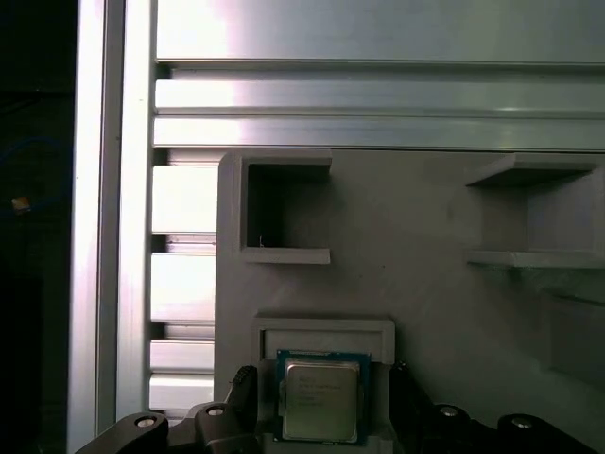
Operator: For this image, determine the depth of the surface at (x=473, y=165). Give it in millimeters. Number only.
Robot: 164
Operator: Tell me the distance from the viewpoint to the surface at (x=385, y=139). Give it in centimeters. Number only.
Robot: 17.1
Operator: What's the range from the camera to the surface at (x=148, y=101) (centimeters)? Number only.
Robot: 17.3
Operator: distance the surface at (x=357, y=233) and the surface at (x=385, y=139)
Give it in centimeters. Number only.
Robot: 4.6
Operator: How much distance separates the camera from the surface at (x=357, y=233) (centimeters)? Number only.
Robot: 16.4
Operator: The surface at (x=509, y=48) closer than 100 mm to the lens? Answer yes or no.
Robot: no
